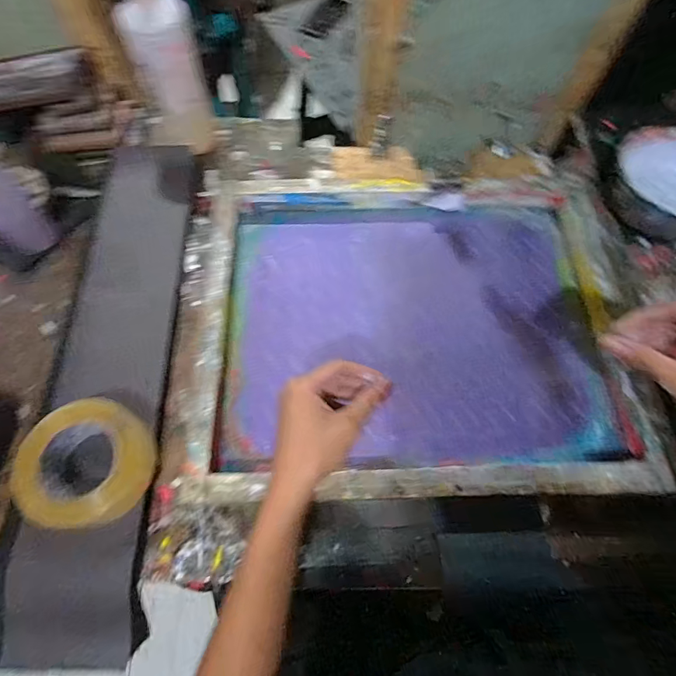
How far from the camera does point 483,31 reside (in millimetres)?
614

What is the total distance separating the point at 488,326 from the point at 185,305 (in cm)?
42.1

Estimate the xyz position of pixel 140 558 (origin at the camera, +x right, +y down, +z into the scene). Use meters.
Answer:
(-0.212, 0.237, 0.454)

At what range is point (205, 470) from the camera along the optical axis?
0.457 metres

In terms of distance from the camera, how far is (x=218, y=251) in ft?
1.894

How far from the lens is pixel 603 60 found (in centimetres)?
68.6

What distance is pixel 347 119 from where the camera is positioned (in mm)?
961

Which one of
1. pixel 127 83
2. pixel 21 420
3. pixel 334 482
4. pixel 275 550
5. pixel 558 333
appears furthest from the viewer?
pixel 127 83

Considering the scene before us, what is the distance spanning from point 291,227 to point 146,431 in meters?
0.356

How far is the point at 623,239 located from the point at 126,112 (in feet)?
2.645

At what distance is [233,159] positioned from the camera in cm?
69.7

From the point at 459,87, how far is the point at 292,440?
24.75 inches

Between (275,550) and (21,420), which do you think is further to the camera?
(21,420)

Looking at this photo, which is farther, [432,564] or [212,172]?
[212,172]

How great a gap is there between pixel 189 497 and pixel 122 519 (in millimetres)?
76

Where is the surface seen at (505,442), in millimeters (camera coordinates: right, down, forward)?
(204, 127, 519)

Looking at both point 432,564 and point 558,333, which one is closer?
point 432,564

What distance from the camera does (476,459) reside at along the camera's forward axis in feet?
1.668

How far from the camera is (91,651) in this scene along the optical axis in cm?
41.1

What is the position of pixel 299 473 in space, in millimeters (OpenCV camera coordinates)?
(-32, 111, 349)

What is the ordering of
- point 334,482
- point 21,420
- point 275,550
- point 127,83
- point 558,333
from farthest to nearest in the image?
point 127,83 → point 558,333 → point 21,420 → point 334,482 → point 275,550

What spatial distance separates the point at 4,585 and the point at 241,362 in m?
0.328

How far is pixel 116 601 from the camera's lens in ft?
1.406
